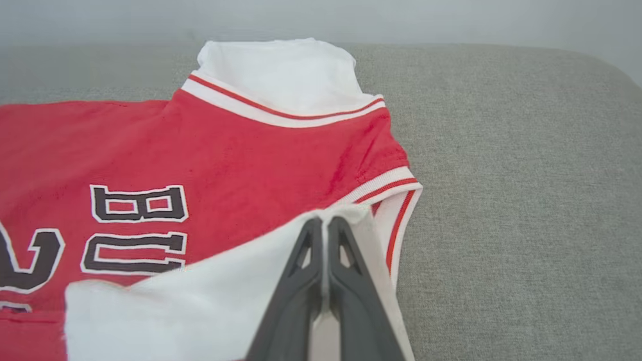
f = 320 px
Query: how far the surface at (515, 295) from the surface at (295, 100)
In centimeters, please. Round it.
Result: Around 20 cm, point to point.
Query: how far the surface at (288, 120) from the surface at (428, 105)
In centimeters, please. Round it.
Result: Around 12 cm, point to point.
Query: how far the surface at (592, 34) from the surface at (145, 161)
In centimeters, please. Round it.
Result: Around 59 cm, point to point.
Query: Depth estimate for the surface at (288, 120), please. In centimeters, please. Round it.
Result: Approximately 23 cm.
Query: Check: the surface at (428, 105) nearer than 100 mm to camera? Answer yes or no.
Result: No.
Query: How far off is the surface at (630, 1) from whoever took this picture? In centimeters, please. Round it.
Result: Close to 40 cm.
